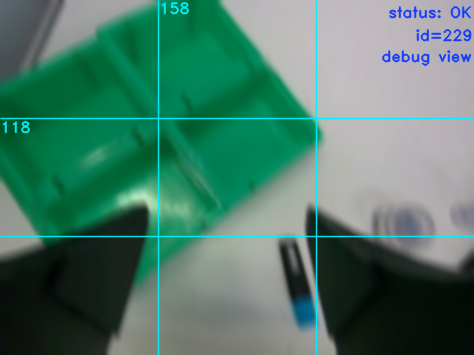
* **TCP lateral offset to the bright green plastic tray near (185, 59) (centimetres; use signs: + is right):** -6.8
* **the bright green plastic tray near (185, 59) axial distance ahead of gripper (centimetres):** 30.2
